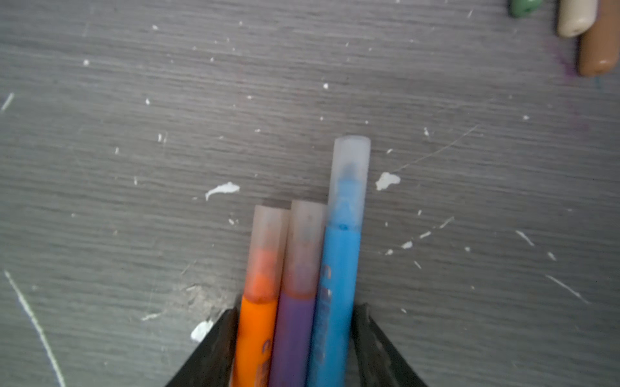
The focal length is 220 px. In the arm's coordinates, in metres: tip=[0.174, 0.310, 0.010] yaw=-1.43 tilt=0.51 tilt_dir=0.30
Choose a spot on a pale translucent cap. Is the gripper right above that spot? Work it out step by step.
Pale translucent cap: pixel (350, 174)
Spot straight below the gripper: (295, 319)
Error right in the picture ≈ 0.023 m
Error up in the picture ≈ 0.058 m
Picture right, in the arm's axes = (cos(yaw), sin(yaw)) = (cos(-1.43), sin(-1.43)) = (0.140, -0.990)
Picture up, in the arm's axes = (-sin(yaw), cos(yaw)) = (0.990, 0.140)
Move = error right × picture right + error up × picture up = 0.023 × (0.140, -0.990) + 0.058 × (0.990, 0.140) = (0.061, -0.015) m
Target = tip + move = (0.174, 0.310) + (0.061, -0.015) = (0.235, 0.295) m
Distance to move = √(0.061² + (-0.015)²) = 0.063 m
Lined up (within 0.02 m)? 0.063 ≥ 0.02, so no
